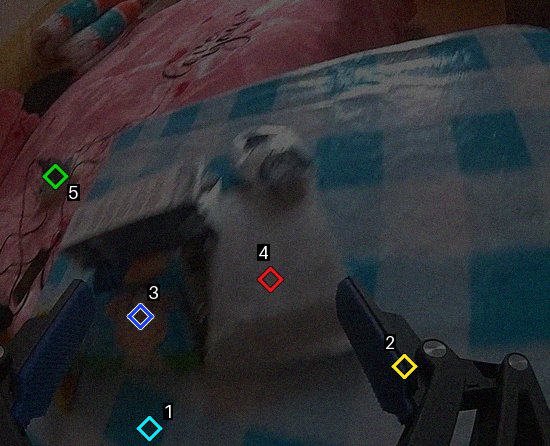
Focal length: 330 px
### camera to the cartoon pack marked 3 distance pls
216 mm

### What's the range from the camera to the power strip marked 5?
693 mm

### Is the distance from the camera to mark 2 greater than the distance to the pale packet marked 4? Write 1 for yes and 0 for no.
0

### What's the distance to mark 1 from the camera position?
191 mm

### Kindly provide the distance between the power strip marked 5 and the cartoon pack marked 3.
682 mm

